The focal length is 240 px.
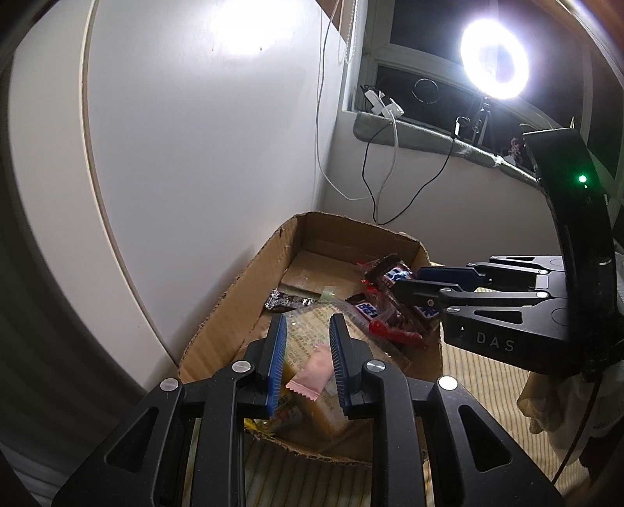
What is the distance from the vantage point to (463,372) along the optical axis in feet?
0.66

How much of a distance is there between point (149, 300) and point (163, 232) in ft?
0.15

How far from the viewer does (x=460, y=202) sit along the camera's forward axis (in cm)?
57.4

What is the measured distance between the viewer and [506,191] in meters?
0.50

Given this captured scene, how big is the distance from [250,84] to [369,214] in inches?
21.94

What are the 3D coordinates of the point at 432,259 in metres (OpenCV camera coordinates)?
(0.400, 0.003, 0.697)

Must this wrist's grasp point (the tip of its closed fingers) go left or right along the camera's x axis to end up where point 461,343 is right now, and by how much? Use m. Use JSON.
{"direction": "right", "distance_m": 0.070}

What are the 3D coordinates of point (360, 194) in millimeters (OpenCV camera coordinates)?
(150, -183, 650)

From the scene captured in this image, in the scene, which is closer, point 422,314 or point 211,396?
point 211,396

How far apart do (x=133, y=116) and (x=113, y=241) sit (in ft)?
0.21

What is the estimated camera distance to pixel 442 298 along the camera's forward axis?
118 mm

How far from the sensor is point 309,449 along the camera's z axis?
0.428 feet

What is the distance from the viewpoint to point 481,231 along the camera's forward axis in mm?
595

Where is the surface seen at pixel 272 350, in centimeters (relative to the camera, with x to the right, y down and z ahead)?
(-1.4, 3.5, 8.8)

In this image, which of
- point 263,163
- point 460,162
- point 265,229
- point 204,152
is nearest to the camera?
point 204,152

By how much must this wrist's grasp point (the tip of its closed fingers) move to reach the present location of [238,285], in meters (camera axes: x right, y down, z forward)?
(-0.057, -0.012, 0.063)

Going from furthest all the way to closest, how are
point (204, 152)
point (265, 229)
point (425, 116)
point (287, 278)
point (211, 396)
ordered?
point (425, 116) → point (265, 229) → point (287, 278) → point (204, 152) → point (211, 396)

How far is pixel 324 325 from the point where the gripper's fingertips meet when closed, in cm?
6.5

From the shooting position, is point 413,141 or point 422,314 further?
point 413,141

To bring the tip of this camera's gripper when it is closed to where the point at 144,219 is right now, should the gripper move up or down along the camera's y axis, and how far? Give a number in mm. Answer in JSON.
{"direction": "up", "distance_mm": 58}

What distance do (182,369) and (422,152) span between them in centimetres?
66.1

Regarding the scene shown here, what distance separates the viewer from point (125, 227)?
0.10 metres

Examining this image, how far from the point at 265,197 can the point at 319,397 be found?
23.3cm

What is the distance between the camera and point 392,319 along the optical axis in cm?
18.9

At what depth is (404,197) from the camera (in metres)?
0.62

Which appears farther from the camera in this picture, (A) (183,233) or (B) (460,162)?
(B) (460,162)

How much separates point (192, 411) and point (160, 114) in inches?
5.64
